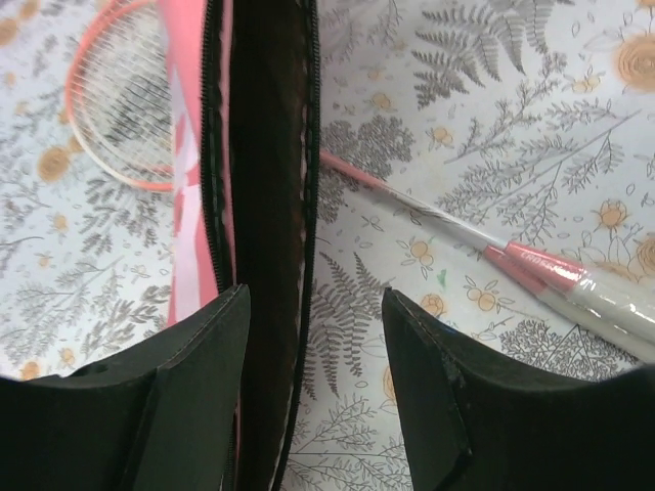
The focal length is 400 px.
Of point (x=529, y=251) and point (x=477, y=449), which lies nearer to the camera?
Answer:
Point (x=477, y=449).
Of point (x=469, y=352) and point (x=565, y=88), which lies nearer to the camera?
Answer:
Point (x=469, y=352).
the camera and point (x=444, y=50) less than 9 inches apart? (yes/no)
Answer:
No.
Along the viewing direction, how far away is point (x=397, y=154)?
Answer:
12.7 inches.
What's the as-the-crow-flies distance from point (x=469, y=352) to point (x=115, y=273)?
Answer:
14.1 inches.
Give the depth of point (x=115, y=273) relative to the camera.
Answer:
14.6 inches.
